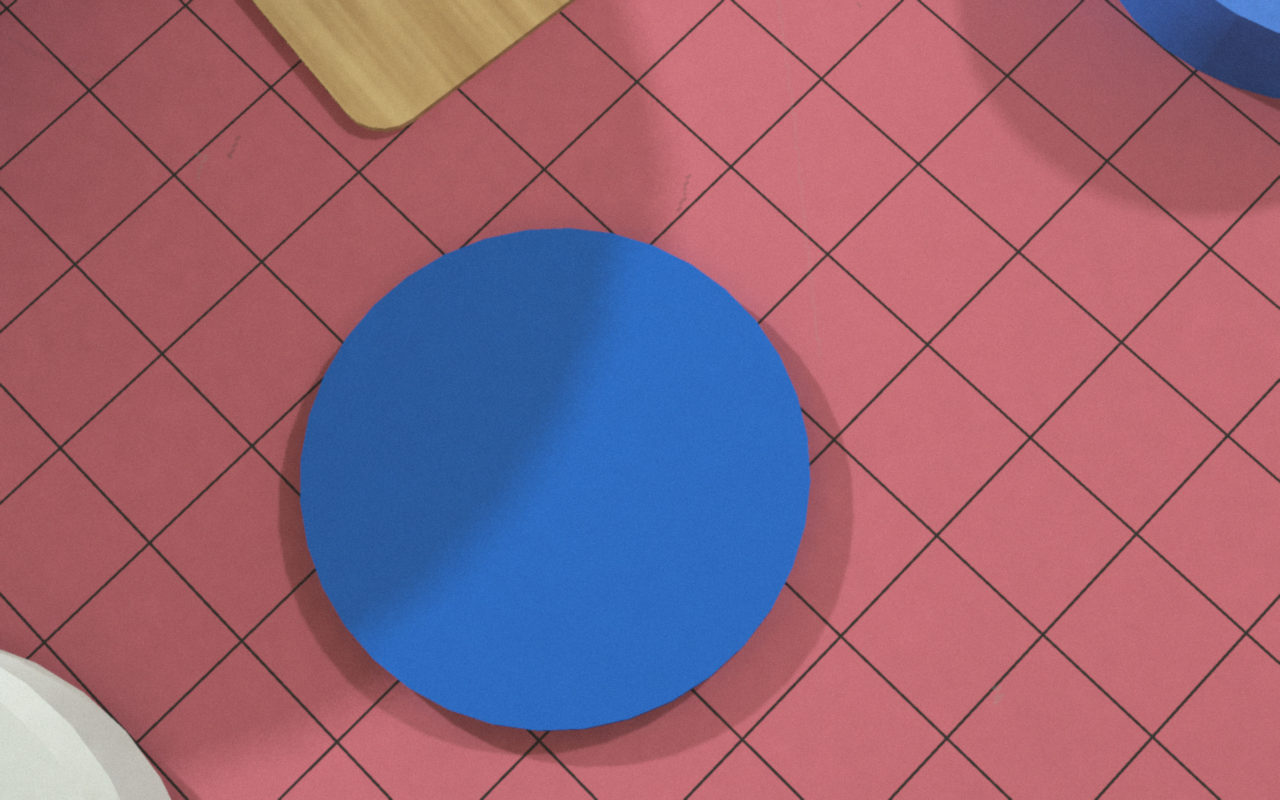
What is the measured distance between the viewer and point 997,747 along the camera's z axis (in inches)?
11.57

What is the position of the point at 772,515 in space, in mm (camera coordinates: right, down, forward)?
(25, 22, 301)

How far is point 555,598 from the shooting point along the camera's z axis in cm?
29.8

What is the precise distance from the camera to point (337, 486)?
304 millimetres

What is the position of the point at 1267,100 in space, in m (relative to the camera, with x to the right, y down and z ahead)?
(0.126, -0.060, 0.322)

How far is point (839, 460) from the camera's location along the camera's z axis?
307mm

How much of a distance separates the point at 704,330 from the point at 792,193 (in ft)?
0.113

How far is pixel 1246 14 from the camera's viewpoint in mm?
301

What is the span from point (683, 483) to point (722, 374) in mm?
22

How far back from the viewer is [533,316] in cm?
31.1

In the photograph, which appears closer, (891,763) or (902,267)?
(891,763)

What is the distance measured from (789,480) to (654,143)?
74mm

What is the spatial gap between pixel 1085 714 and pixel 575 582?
0.097 metres

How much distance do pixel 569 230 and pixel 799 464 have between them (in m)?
0.064

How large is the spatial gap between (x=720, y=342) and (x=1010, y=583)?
0.232 ft

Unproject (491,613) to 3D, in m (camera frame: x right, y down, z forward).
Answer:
(-0.027, 0.040, 0.298)

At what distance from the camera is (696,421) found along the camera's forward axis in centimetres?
30.6

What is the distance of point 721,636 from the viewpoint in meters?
0.296

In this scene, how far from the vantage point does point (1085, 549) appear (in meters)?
0.302
